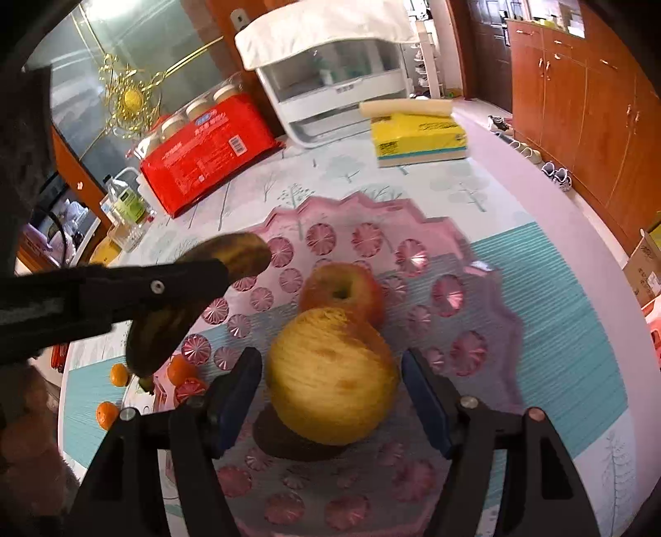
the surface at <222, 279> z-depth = 110 mm.
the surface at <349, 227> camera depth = 219 mm.
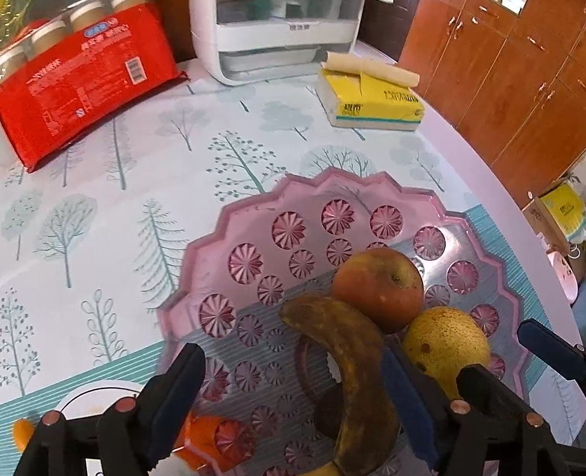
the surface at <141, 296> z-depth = 224 mm.
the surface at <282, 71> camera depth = 419 mm.
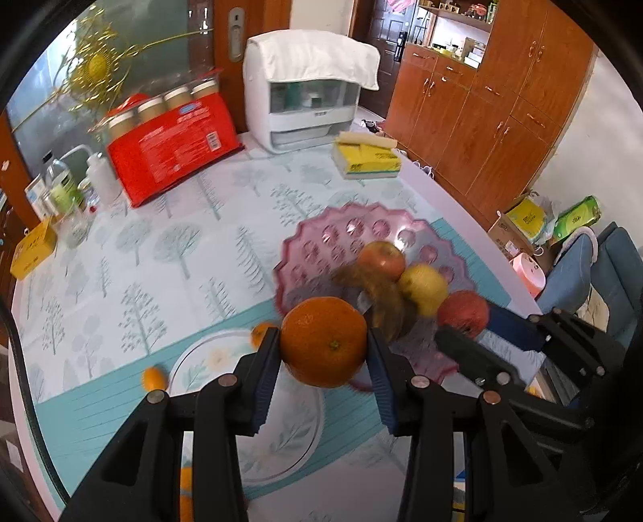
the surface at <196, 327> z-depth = 305 mm.
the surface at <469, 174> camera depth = 1526 mm.
